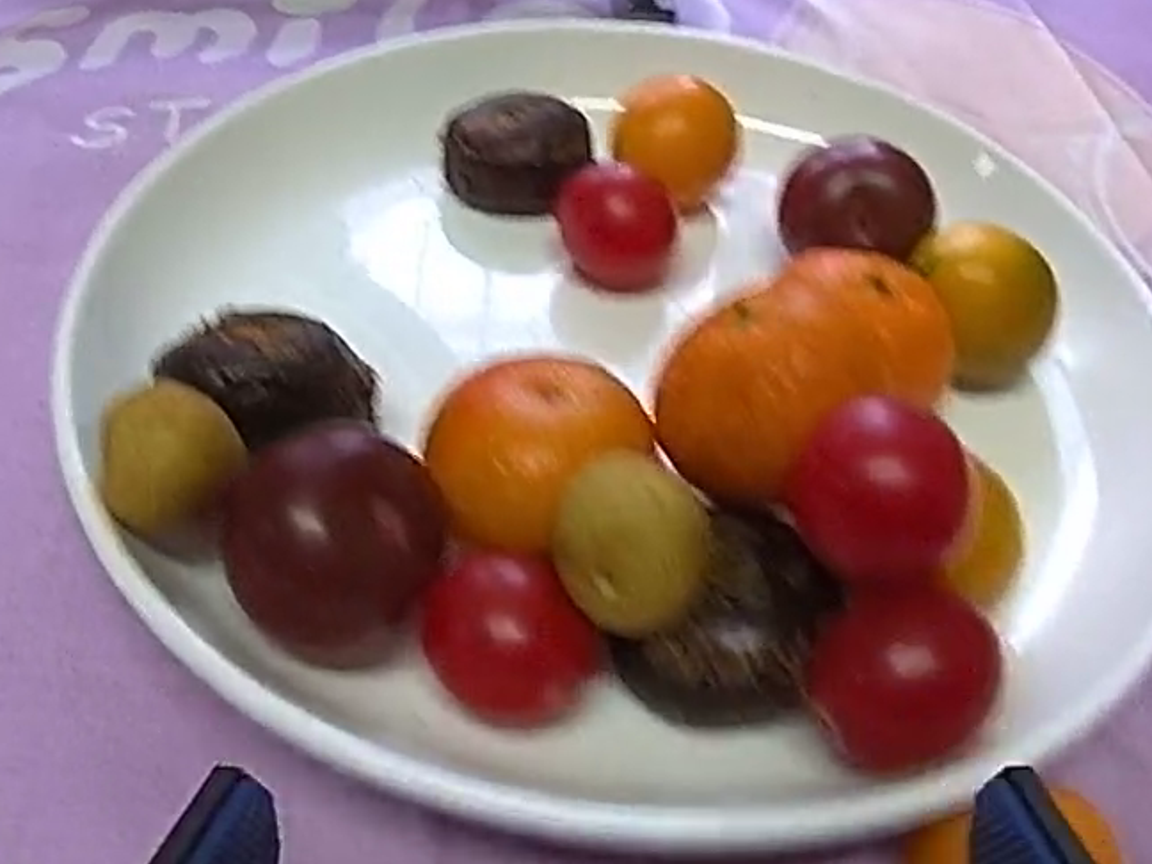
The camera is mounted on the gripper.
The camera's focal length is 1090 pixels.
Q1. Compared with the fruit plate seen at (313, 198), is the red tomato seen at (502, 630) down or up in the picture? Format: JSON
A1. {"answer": "down"}

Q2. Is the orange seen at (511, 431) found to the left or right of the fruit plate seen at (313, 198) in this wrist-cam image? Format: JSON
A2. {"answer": "right"}

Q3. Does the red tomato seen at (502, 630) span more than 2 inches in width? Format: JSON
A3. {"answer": false}

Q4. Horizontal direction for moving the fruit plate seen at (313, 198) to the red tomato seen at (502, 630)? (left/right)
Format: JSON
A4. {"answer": "right"}

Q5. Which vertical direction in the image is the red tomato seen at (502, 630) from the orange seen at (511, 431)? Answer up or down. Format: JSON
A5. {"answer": "down"}

